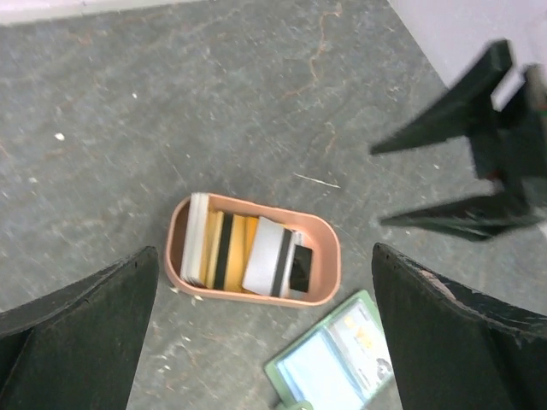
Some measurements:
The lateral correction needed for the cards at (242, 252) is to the left.
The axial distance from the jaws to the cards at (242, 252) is 13.7 cm.
